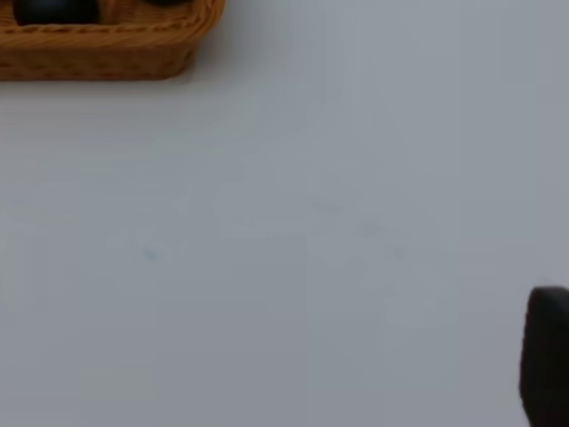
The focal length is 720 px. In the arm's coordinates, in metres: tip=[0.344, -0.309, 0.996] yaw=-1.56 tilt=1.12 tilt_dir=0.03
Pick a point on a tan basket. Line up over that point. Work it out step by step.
Tan basket: at (30, 52)
Going straight down, the gripper lands: below the picture
Gap right in the picture ~ -0.144 m
Gap up in the picture ~ 0.337 m
Picture right, in the arm's axes = (cos(yaw), sin(yaw)) = (cos(-1.56), sin(-1.56)) = (0.011, -1.000)
Picture up, in the arm's axes = (-sin(yaw), cos(yaw)) = (1.000, 0.011)
Move = gap right * picture right + gap up * picture up = -0.144 * (0.011, -1.000) + 0.337 * (1.000, 0.011) = (0.335, 0.148) m
New position = tip + move = (0.344, -0.309) + (0.335, 0.148) = (0.679, -0.161) m
Length of the move = sqrt(0.335**2 + 0.148**2) = 0.366 m
Lined up already (within 0.02 m)? 0.366 >= 0.02, so no
